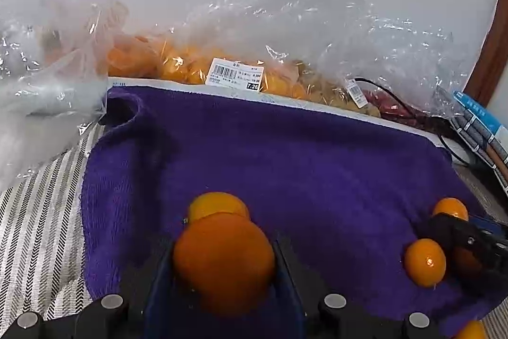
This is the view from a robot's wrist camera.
<question>Looking at the picture, what's the actual width of the large orange?
A) 34 mm
B) 19 mm
C) 59 mm</question>
<answer>A</answer>
<question>what is distance of the purple towel to the camera
A) 499 mm
B) 231 mm</question>
<answer>B</answer>
<question>How far is the crumpled empty bag from me, looking through this camera?
A) 150 mm
B) 97 mm
C) 40 mm
D) 62 mm</question>
<answer>A</answer>
<question>Can you estimate how far the large orange at (224, 262) is from the crumpled empty bag at (5, 109)?
A) 363 mm
B) 777 mm
C) 79 mm
D) 170 mm</question>
<answer>D</answer>
